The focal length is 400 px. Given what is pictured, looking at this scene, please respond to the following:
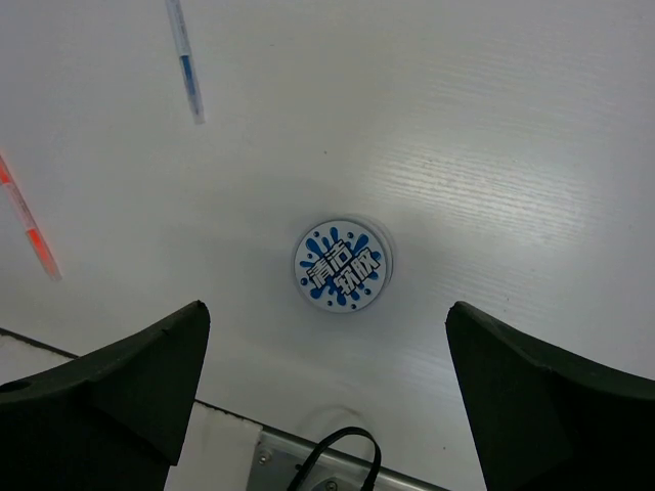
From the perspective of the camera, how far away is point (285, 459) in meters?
0.34

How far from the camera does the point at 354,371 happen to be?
12.93 inches

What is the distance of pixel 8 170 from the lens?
37.2 centimetres

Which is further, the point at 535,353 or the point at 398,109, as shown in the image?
the point at 398,109

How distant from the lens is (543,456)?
3.23 inches

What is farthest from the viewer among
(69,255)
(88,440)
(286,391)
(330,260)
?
(69,255)

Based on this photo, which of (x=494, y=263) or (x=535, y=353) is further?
(x=494, y=263)

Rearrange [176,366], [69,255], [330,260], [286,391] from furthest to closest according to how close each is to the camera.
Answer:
[69,255], [286,391], [330,260], [176,366]

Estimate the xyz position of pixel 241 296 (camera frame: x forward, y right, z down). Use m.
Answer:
(0.340, -0.079, 0.039)

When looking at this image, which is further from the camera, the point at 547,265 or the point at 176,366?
the point at 547,265

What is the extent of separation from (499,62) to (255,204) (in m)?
0.21

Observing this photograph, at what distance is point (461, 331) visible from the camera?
0.434 feet

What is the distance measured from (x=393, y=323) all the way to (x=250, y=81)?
22.4 centimetres

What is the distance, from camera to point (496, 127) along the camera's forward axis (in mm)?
288

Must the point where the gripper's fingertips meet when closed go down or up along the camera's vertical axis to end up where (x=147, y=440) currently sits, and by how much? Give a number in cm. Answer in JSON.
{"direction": "down", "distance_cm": 2.5}

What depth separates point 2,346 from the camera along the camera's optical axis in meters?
0.39

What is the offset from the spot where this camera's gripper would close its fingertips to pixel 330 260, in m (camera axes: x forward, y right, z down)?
(0.102, 0.000, -0.015)

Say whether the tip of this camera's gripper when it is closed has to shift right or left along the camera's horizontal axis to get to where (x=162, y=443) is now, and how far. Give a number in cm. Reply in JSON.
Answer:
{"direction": "left", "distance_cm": 4.3}

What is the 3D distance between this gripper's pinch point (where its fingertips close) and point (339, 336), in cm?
18.5

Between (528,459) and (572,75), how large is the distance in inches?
10.98

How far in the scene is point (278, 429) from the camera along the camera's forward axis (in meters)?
0.35

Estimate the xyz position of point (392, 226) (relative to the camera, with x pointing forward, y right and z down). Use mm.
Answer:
(310, 44, -18)

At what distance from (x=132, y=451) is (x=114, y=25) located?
369 millimetres

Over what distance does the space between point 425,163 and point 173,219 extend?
8.44 inches

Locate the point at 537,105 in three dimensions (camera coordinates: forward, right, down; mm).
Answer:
(281, 143, -102)

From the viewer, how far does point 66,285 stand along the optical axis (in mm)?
373

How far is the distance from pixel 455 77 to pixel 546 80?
0.06m
